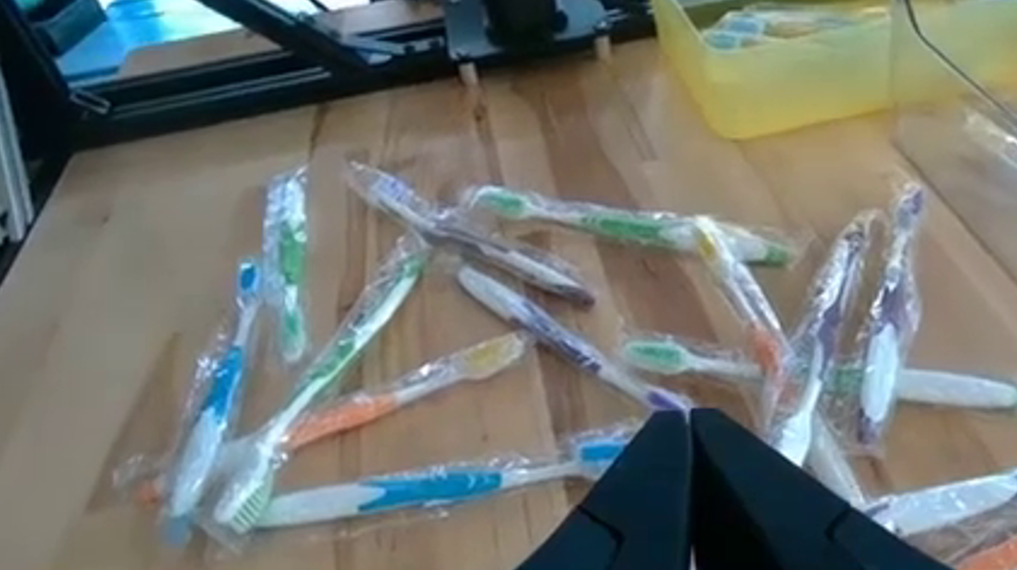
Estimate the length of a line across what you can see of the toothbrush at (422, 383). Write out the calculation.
Physical size ≈ 11.9 cm
Endpoints: (287, 438), (529, 341)
Size in pixels = √((529 - 287)² + (438 - 341)²) = 261 px
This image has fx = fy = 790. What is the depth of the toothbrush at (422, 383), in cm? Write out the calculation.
Distance = focal length · physical size / size in pixels = 790 · 11.9 / 261 = 36.0 cm
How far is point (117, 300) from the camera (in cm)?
44.7
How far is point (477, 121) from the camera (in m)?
0.559
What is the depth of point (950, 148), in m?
0.479
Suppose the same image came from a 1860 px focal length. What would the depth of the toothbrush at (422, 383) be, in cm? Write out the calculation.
Distance = focal length · physical size / size in pixels = 1860 · 11.9 / 261 = 84.8 cm
